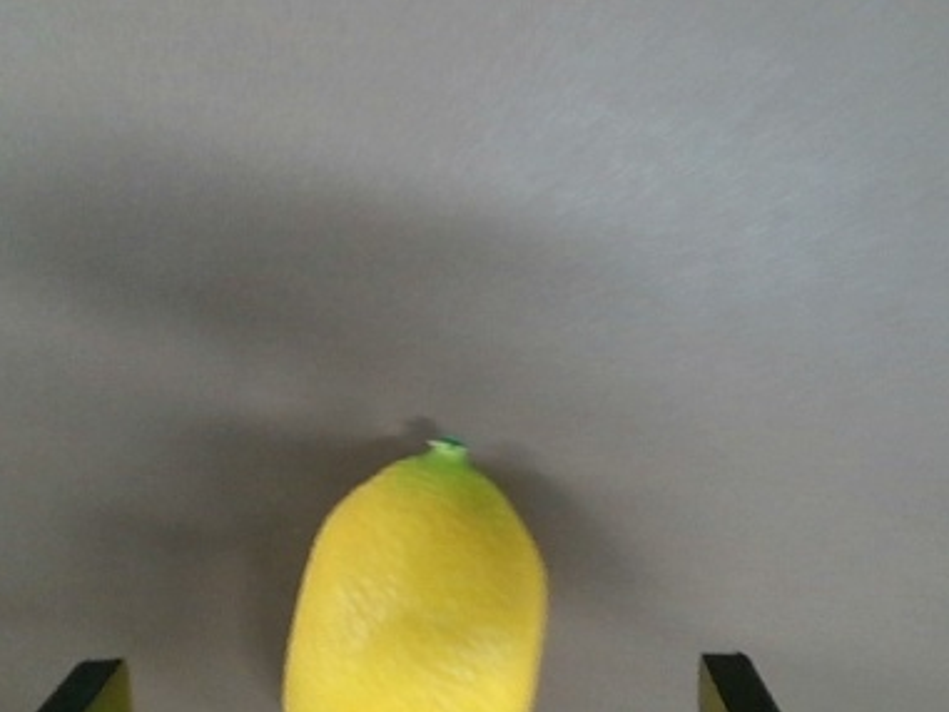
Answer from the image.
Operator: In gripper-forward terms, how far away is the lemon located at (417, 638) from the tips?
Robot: 4.6 centimetres
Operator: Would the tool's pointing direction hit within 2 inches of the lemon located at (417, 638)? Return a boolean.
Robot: true
